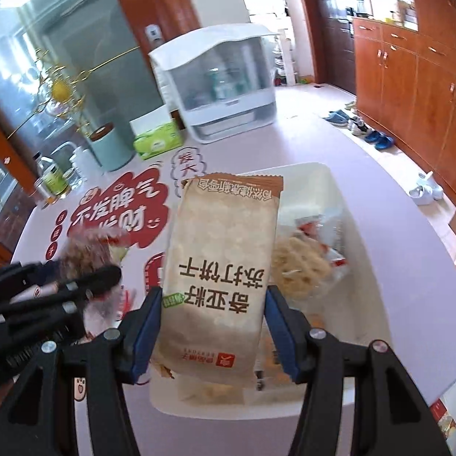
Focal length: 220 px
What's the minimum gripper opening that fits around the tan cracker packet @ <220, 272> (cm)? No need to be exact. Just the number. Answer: 5
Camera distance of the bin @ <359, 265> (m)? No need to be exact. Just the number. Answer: 0.22
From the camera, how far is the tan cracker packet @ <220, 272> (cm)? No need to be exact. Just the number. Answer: 11
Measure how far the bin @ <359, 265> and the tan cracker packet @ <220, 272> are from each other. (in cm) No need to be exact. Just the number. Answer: 20
